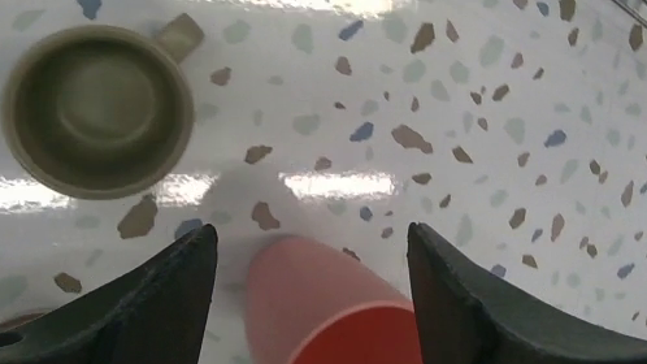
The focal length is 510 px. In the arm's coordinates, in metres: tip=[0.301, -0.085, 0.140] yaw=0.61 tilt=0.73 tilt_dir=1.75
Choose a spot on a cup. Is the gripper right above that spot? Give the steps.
Cup: at (96, 104)
Spot straight below the gripper: (234, 150)
Offset right in the picture ~ -0.064 m
Offset up in the picture ~ 0.027 m
Picture right, in the arm's axes = (cos(yaw), sin(yaw)) = (cos(0.61), sin(0.61)) = (0.820, 0.573)
Picture up, in the arm's axes = (-sin(yaw), cos(yaw)) = (-0.573, 0.820)
Move = offset right * picture right + offset up * picture up = -0.064 * (0.820, 0.573) + 0.027 * (-0.573, 0.820) = (-0.068, -0.015) m
Goal = tip + move = (0.301, -0.085) + (-0.068, -0.015) = (0.233, -0.100) m
Length of the move = sqrt((-0.068)**2 + (-0.015)**2) = 0.070 m
Lined up (within 0.02 m)? 0.070 >= 0.02, so no
